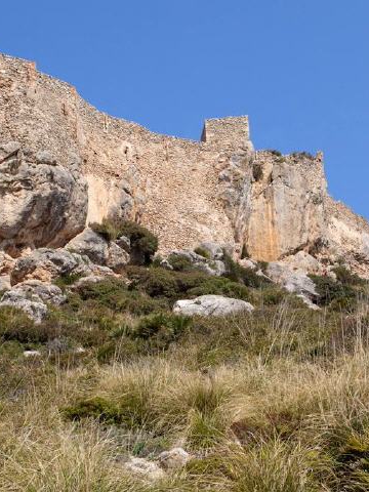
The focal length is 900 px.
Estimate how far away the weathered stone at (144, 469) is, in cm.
604.7
